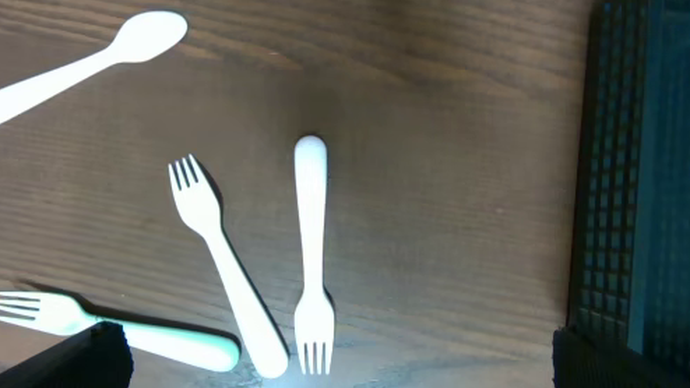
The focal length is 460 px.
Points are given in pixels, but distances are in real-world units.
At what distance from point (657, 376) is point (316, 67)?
28.6 cm

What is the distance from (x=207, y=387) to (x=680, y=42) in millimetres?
411

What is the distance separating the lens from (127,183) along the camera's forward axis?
30.9 cm

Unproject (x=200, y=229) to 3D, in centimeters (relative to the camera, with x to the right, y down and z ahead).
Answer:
(-9.8, 2.4, 30.6)

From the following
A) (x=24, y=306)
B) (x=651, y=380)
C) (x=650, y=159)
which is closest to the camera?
(x=651, y=380)

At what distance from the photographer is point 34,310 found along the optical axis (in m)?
0.296

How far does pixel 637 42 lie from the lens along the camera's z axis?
0.257 m

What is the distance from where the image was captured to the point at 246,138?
315 mm

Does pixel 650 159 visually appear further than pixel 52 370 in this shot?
Yes

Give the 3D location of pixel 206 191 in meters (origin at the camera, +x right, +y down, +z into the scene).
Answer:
(-0.095, -0.002, 0.307)

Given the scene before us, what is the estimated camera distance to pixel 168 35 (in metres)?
0.317

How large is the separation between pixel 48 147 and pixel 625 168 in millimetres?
370

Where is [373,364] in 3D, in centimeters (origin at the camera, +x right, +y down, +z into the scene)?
(1.9, 11.4, 30.5)

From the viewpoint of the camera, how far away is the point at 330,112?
0.319m

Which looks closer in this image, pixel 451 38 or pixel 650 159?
pixel 650 159

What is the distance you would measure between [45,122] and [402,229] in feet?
0.856

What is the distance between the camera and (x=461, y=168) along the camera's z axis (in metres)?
0.319

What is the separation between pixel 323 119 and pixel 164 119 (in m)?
0.112

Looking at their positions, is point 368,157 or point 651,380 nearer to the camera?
point 651,380

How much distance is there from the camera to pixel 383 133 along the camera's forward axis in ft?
1.046

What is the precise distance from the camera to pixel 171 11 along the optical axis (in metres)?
0.321

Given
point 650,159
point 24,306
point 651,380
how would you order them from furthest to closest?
1. point 24,306
2. point 650,159
3. point 651,380

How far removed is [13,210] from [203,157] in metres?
0.135
